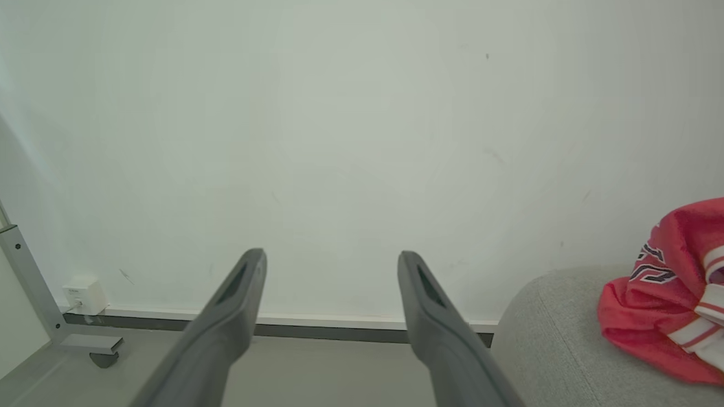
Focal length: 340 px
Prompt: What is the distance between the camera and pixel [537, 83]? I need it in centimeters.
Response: The depth is 57.5 cm.

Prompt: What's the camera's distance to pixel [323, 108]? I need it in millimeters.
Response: I'd say 632 mm.

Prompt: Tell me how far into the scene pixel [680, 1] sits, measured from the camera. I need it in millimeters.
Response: Pixel [680, 1] sits about 512 mm away.

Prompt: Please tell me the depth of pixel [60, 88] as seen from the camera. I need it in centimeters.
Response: About 68.3 cm from the camera.

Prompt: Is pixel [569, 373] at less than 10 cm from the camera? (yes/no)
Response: no

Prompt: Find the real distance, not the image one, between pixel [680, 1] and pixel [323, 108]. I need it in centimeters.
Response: About 55.5 cm apart.

